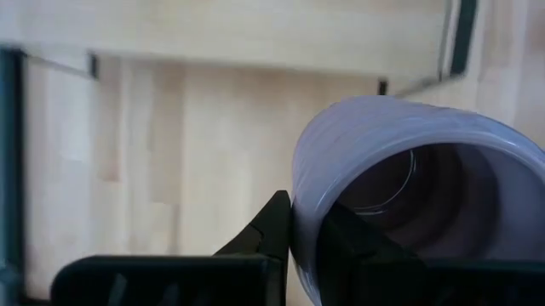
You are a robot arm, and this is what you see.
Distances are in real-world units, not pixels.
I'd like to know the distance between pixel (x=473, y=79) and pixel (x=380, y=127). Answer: 34.5 centimetres.
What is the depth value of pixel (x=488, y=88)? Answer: 33.8 centimetres.
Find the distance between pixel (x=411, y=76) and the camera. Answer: 20.9 centimetres.
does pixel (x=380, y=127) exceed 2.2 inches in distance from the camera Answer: Yes.
